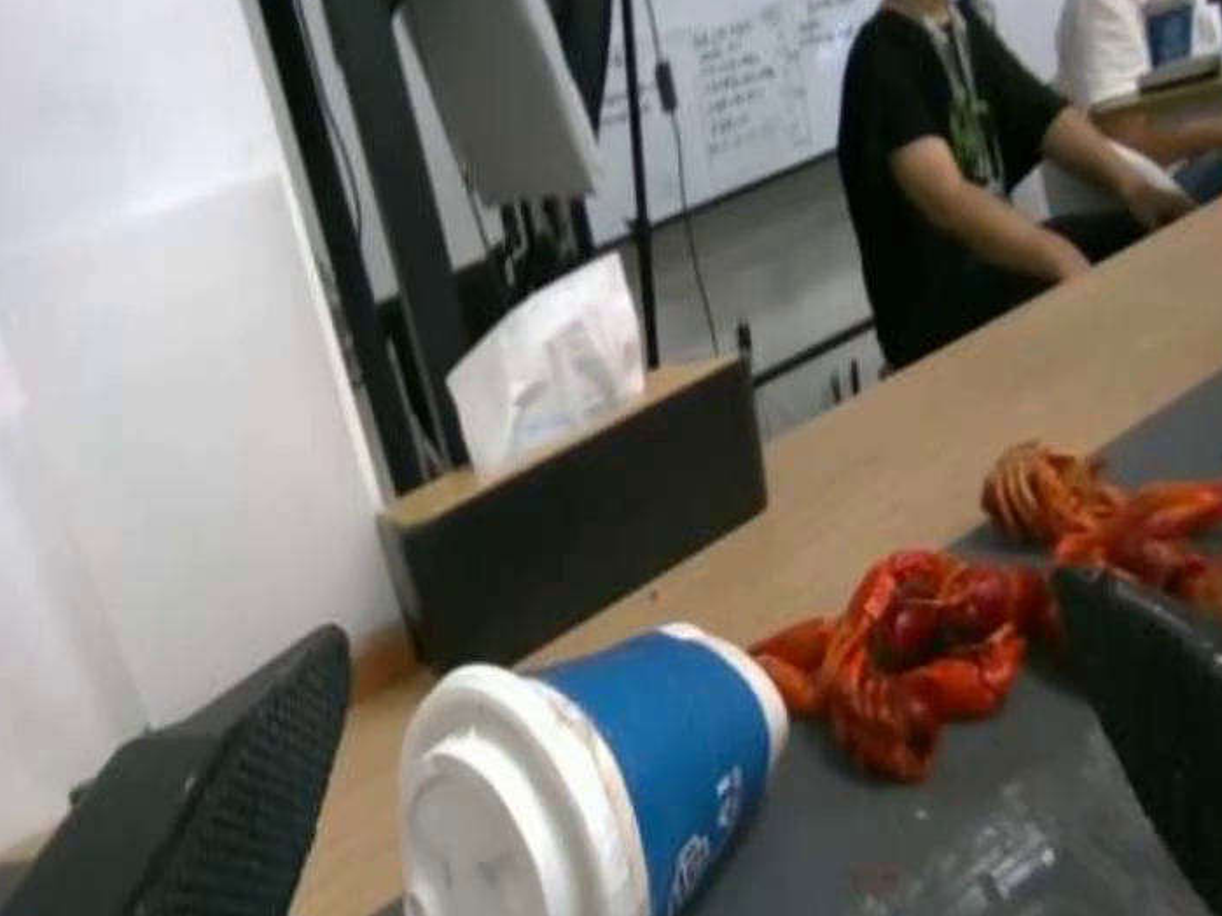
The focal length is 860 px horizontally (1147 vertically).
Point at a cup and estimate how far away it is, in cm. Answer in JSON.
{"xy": [581, 829], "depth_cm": 21.3}
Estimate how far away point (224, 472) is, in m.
0.478
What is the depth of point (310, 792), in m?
0.109
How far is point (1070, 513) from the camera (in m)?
0.381
